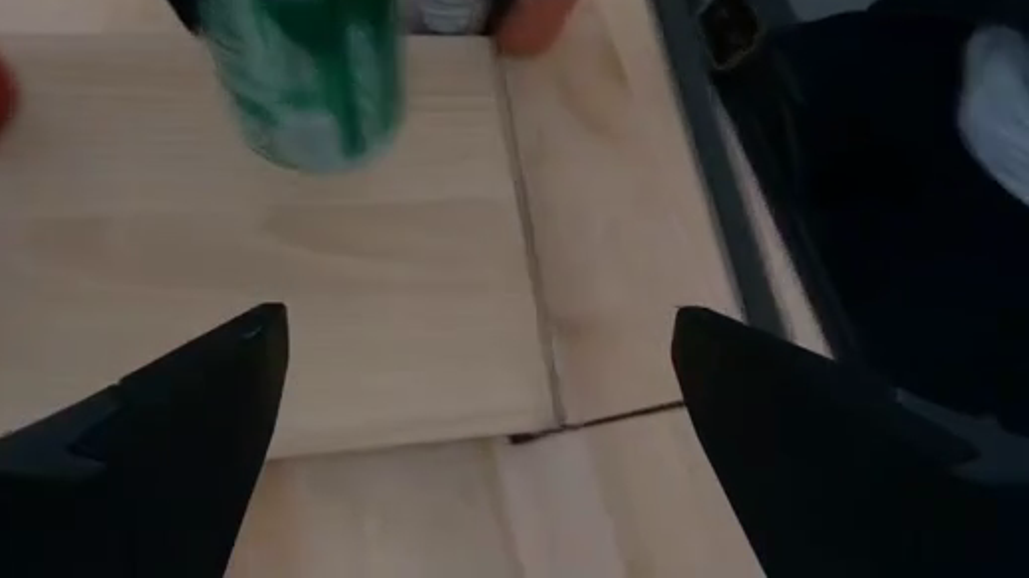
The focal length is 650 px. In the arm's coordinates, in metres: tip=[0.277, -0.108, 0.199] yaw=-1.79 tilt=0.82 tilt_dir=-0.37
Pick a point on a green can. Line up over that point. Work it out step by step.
Green can: pixel (287, 10)
Going straight down, the gripper lands at: (385, 468)
Gap right in the picture ≈ -0.046 m
Gap up in the picture ≈ 0.108 m
Picture right, in the arm's axes = (cos(yaw), sin(yaw)) = (cos(-1.79), sin(-1.79)) = (-0.217, -0.976)
Picture up, in the arm's axes = (-sin(yaw), cos(yaw)) = (0.976, -0.217)
Move = gap right × picture right + gap up × picture up = -0.046 × (-0.217, -0.976) + 0.108 × (0.976, -0.217) = (0.115, 0.021) m
Goal = tip + move = (0.277, -0.108) + (0.115, 0.021) = (0.392, -0.087) m
Distance to move = √(0.115² + 0.021²) = 0.117 m
Lined up already (within 0.02 m)? 0.117 ≥ 0.02, so no
